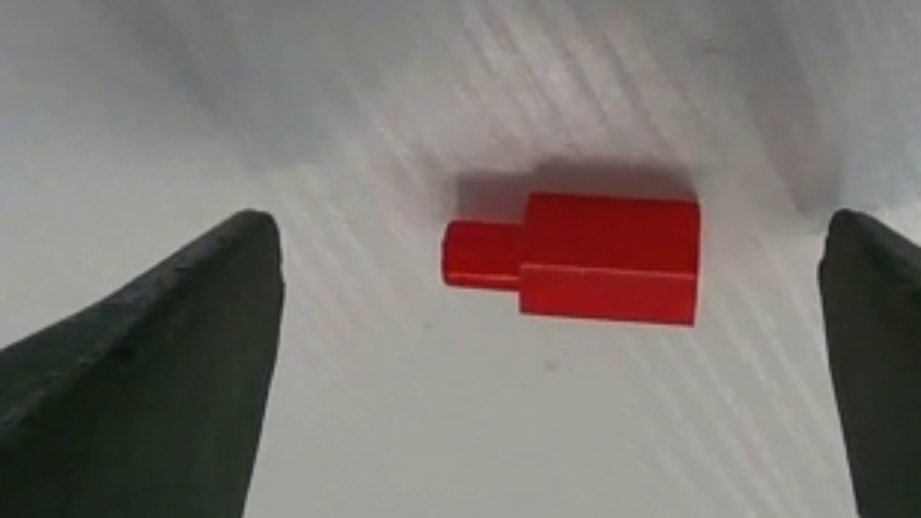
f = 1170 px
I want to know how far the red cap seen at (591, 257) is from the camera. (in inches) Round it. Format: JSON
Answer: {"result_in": 6}
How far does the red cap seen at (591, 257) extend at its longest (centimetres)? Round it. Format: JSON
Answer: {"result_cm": 3}
